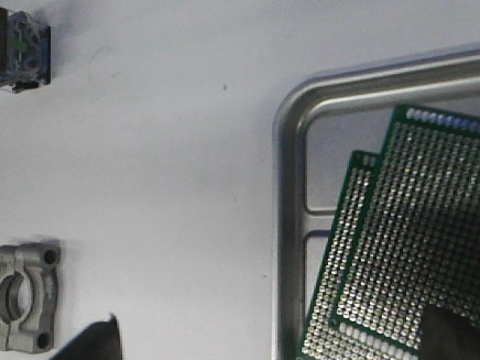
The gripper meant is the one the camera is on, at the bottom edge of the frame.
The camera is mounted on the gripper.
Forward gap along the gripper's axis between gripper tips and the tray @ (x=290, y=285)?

Approx. 80 mm

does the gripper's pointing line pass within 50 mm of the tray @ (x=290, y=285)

Yes

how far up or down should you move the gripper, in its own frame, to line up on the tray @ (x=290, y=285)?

Down: 27 mm

